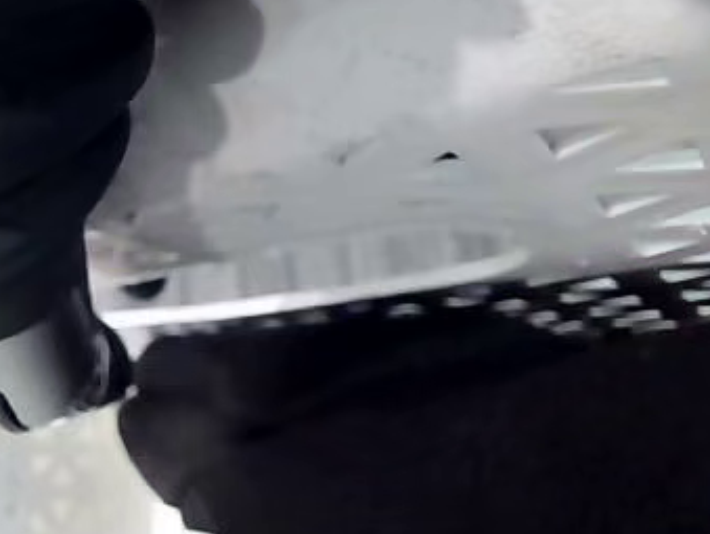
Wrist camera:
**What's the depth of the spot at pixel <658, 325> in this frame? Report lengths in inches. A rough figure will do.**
7 in

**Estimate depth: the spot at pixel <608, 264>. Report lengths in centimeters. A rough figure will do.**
14 cm

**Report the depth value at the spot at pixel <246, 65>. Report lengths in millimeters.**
71 mm

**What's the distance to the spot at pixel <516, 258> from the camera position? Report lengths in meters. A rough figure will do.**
0.14 m

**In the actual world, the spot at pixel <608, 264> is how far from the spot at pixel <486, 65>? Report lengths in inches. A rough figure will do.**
3 in

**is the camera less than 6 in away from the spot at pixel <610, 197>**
Yep

